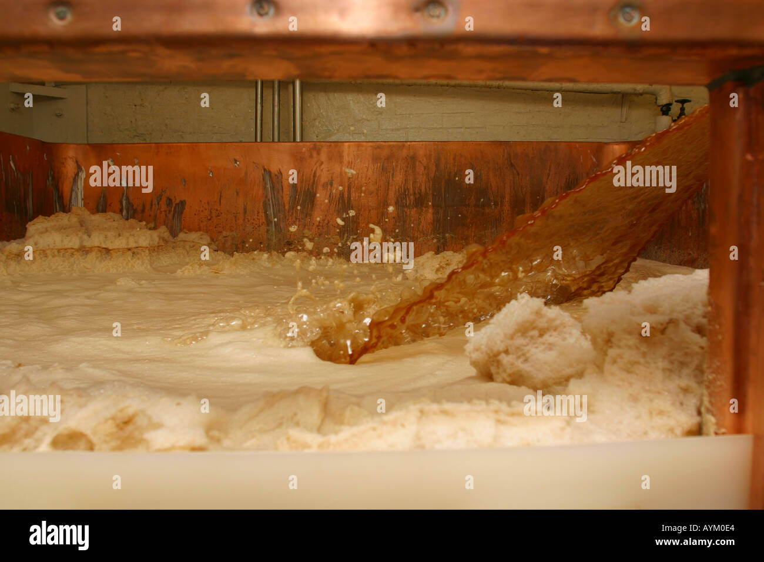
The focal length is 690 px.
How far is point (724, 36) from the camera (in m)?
0.828
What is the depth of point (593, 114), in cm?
285.9
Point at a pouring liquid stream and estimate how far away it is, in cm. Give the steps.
Position in the image: (534, 249)
Endpoints: (326, 359), (705, 160)
Size in pixels = √((705 - 326)² + (359 - 160)²) = 428 px
True size ≈ 90.2 cm
Depth = focal length × true size / size in pixels = 690 × 90.2 / 428 = 145.4 cm
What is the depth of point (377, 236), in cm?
206.4
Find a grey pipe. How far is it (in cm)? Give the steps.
Position in the image: (259, 113)
Endpoints: (258, 141), (260, 80)
Size in pixels = √((260 - 258)² + (141 - 80)²) = 61 px
True size ≈ 24.9 cm
Depth = focal length × true size / size in pixels = 690 × 24.9 / 61 = 281.7 cm
